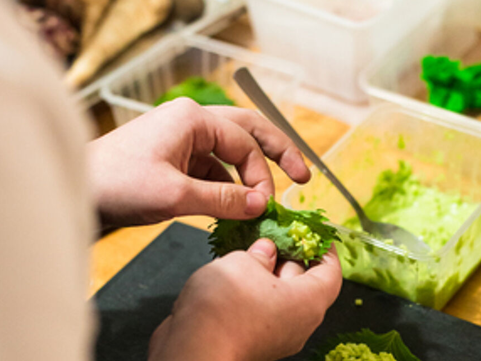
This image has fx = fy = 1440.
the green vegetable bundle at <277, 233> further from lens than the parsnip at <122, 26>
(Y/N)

N

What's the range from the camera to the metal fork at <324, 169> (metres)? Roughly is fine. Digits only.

0.90

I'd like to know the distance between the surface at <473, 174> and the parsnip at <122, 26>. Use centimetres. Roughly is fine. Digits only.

31

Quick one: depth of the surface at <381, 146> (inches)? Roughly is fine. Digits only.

38

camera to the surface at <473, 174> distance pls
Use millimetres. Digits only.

963

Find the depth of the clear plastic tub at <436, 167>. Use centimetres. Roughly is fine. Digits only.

98

